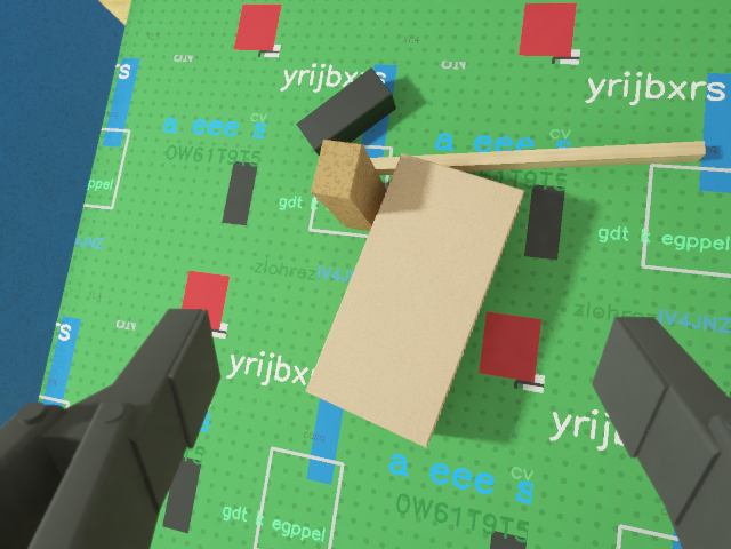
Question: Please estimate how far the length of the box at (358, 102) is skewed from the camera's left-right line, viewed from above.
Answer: Roughly 34°.

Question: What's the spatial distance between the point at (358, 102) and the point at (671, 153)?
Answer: Roughly 21.0 cm.

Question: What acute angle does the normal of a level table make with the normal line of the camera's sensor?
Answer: Roughly 15°.

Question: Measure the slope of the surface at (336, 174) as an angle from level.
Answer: Roughly 0°.

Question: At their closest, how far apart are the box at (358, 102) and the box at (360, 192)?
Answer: Roughly 3.1 cm.

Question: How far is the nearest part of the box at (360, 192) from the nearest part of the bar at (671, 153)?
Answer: Roughly 0.7 cm.

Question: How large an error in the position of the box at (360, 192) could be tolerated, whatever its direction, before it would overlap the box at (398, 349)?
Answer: Roughly 0.8 cm.

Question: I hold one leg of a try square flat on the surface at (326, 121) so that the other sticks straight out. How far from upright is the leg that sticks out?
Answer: Roughly 0°.

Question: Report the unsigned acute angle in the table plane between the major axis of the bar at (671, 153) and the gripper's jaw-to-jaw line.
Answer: Roughly 1°.

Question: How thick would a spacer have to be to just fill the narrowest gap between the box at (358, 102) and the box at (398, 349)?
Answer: Roughly 5.1 cm.

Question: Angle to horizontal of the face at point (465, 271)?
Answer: Roughly 0°.

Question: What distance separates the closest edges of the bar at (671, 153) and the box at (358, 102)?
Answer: Roughly 1.3 cm.

